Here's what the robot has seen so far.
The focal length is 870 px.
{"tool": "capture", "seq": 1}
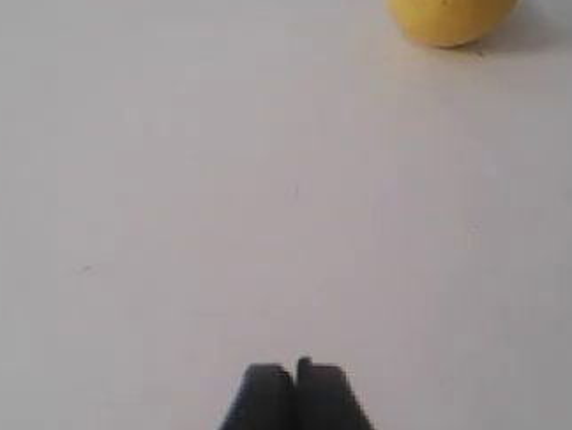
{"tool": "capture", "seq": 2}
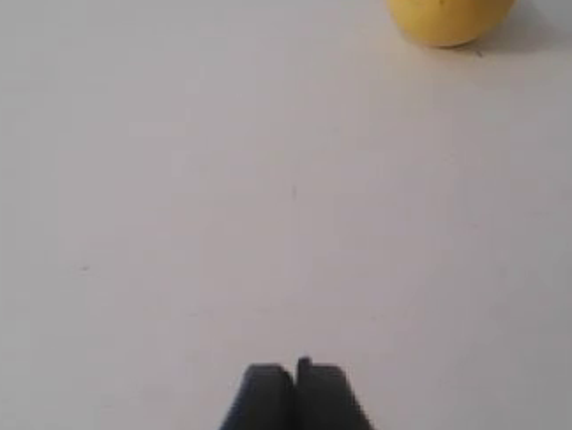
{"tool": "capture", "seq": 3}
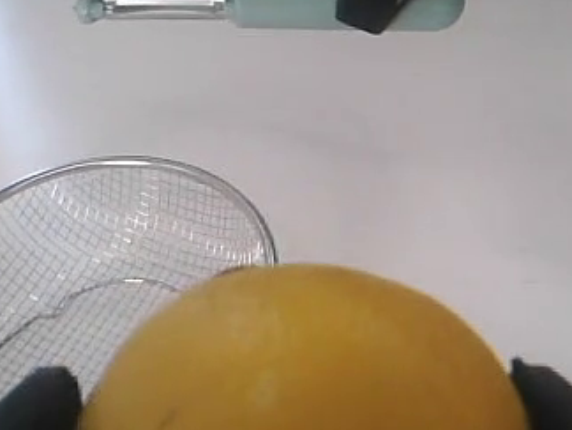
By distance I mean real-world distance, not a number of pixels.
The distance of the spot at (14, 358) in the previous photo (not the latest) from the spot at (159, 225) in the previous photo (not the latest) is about 0.075 metres.
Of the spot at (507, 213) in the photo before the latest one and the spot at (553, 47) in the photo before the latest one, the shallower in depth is the spot at (507, 213) in the photo before the latest one.
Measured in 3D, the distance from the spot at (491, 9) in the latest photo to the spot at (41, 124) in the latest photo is 0.378 metres.
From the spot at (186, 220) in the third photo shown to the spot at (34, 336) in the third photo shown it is 0.110 metres.
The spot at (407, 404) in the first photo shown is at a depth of 0.267 metres.
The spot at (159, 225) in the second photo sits 0.338 metres from the camera.
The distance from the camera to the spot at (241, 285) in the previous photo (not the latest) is 0.310 metres.
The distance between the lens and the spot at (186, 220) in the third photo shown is 0.507 metres.
